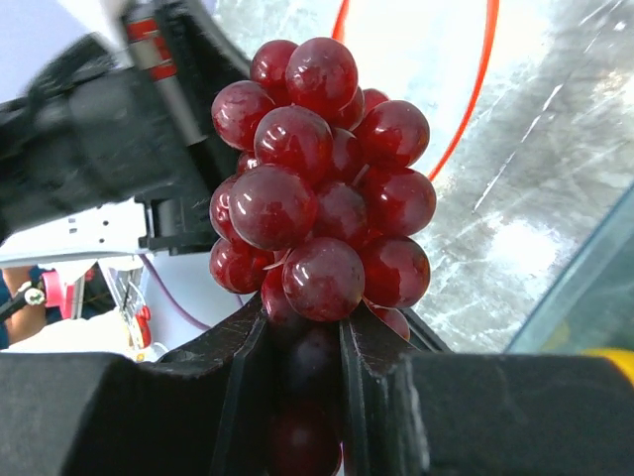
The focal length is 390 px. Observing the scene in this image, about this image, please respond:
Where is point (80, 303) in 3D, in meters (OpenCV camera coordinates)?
(-0.848, 0.236, 1.339)

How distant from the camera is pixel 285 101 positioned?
0.406 feet

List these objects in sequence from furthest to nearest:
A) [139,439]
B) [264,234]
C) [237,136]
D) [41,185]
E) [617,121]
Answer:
[617,121] → [41,185] → [237,136] → [264,234] → [139,439]

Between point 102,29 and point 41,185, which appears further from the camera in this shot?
point 41,185

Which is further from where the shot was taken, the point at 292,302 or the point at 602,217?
the point at 602,217

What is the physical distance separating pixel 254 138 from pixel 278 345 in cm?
6.8

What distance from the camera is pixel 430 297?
346 mm

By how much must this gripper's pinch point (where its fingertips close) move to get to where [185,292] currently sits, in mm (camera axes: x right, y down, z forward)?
(-243, 82, 543)

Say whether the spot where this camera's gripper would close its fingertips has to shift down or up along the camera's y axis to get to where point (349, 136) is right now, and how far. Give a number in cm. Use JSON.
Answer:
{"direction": "up", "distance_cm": 5.0}

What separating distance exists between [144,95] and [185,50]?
24mm

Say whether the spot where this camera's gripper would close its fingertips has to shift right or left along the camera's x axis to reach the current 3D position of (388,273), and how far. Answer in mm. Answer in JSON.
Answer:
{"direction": "right", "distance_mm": 24}

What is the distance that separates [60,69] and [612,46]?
30.9cm

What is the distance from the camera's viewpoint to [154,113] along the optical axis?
0.506 feet

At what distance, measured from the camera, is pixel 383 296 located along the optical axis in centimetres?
11.7

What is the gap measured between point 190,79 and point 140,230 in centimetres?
28.4

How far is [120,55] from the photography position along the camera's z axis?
5.63 inches

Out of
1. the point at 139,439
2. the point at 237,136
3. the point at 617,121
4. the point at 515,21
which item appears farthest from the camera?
the point at 515,21

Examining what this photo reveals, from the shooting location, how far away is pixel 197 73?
0.512 ft

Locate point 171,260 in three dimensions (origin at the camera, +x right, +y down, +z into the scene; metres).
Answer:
(-0.286, 0.046, 0.727)

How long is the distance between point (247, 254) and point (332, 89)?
0.184ft

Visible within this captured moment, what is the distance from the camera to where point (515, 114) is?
0.285 metres

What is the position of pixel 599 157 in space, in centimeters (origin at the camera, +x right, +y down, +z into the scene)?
(17.9, -5.1, 25.0)

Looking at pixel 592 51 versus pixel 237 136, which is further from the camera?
pixel 592 51

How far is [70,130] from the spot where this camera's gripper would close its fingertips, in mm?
119

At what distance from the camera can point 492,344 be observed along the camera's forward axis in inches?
12.13

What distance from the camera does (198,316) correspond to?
66.0cm

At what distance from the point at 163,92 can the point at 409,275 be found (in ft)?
0.378
